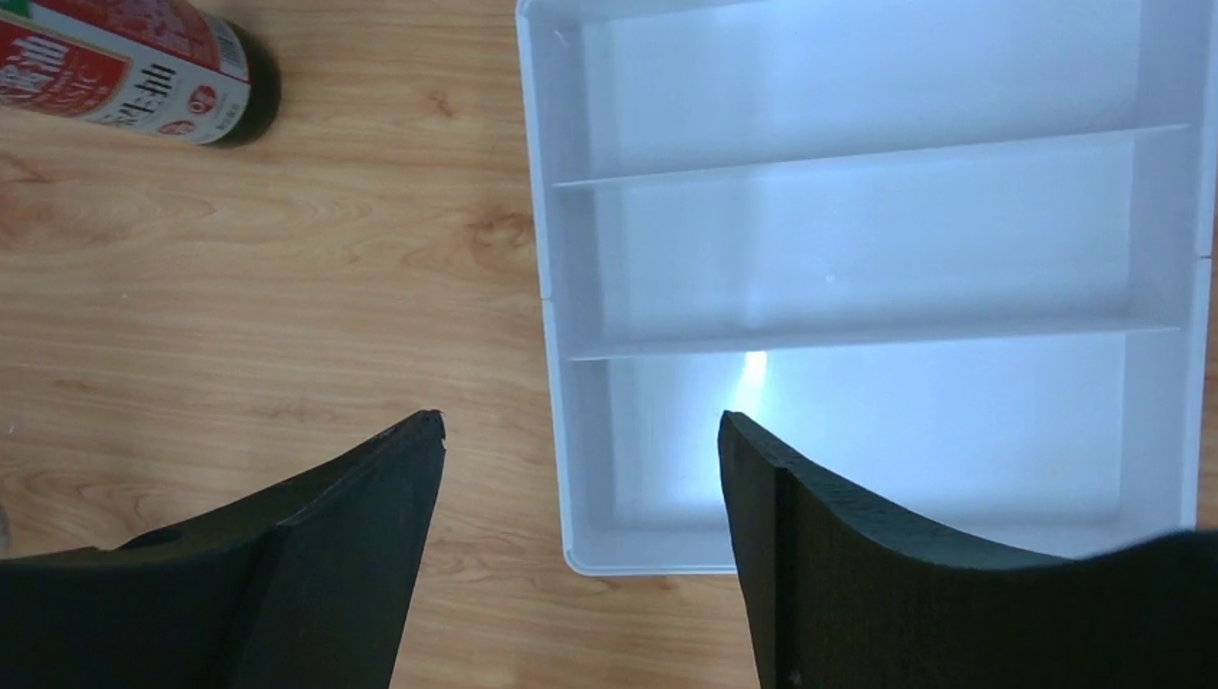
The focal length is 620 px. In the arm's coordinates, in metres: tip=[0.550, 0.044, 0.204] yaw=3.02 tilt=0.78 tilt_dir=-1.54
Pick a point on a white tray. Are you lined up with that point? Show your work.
White tray: at (862, 244)
Going straight down, the gripper lands at: (641, 350)
Gap right in the picture ≈ 0.105 m
Gap up in the picture ≈ 0.052 m
Picture right, in the arm's axes = (cos(yaw), sin(yaw)) = (cos(3.02), sin(3.02)) = (-0.993, 0.121)
Picture up, in the arm's axes = (-sin(yaw), cos(yaw)) = (-0.121, -0.993)
Move = gap right × picture right + gap up × picture up = 0.105 × (-0.993, 0.121) + 0.052 × (-0.121, -0.993) = (-0.111, -0.039) m
Goal = tip + move = (0.550, 0.044) + (-0.111, -0.039) = (0.439, 0.005) m
Length of the move = √((-0.111)² + (-0.039)²) = 0.118 m
Lined up (within 0.02 m)? 0.118 ≥ 0.02, so no
